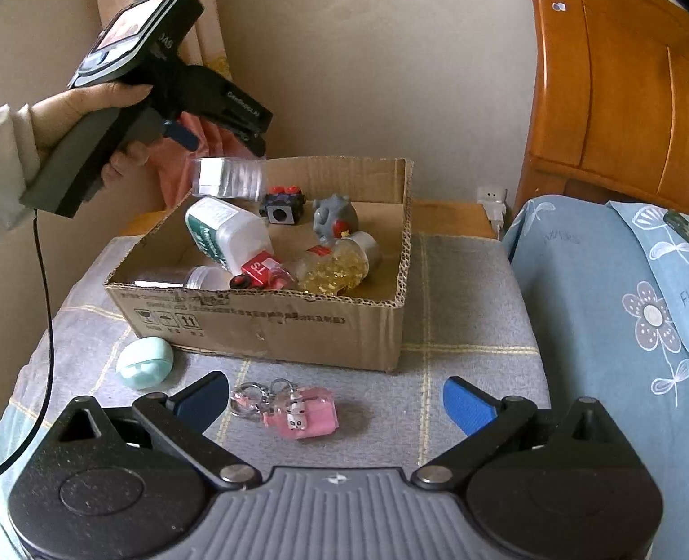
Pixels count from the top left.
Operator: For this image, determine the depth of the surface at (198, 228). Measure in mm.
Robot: 299 millimeters
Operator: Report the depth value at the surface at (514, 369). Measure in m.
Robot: 0.244 meters
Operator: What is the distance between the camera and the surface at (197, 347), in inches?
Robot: 10.8 inches
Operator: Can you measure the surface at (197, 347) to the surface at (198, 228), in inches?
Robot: 4.4 inches
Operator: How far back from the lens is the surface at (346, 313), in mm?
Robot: 210 millimeters
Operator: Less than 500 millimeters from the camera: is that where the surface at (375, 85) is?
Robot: no
